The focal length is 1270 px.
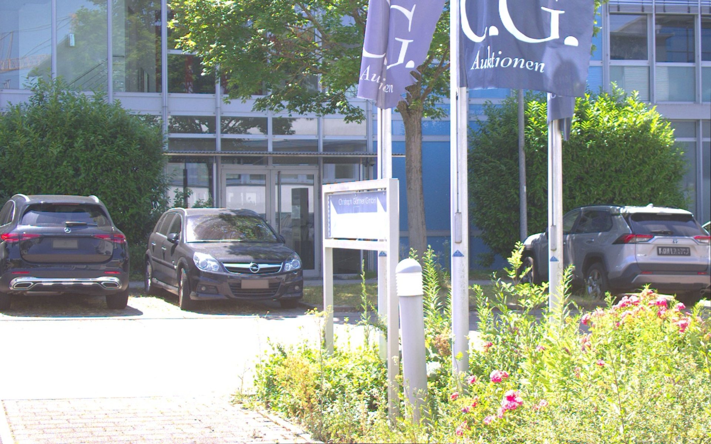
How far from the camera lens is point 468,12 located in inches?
334

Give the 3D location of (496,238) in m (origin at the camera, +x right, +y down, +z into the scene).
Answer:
(3.10, 0.45, 27.38)

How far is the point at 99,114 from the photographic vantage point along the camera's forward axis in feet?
78.4

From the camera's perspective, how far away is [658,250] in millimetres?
19962

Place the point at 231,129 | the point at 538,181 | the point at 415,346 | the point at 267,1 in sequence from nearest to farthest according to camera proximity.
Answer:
the point at 415,346 → the point at 267,1 → the point at 538,181 → the point at 231,129

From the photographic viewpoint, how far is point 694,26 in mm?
37046

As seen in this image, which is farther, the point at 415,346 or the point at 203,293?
the point at 203,293

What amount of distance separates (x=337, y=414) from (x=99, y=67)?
2214 cm

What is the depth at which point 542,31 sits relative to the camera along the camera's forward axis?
7969mm

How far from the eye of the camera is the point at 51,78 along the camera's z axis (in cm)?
2922

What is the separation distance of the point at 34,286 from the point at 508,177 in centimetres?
1229

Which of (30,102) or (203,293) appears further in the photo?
(30,102)

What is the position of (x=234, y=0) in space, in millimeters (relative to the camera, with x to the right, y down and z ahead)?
(-1882, -3405, 20080)

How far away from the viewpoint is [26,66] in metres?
30.9

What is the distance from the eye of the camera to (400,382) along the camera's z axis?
836cm

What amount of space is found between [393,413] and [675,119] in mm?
21289

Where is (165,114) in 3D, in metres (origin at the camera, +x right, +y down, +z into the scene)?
(-4.15, -2.28, 28.14)

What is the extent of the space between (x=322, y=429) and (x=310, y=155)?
19.1m

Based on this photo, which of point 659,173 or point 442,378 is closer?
point 442,378

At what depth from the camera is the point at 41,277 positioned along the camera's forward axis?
1706 centimetres

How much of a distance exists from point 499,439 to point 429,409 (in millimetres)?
1530

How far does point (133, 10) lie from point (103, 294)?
42.5 ft

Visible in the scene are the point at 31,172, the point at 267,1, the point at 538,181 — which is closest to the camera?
the point at 267,1
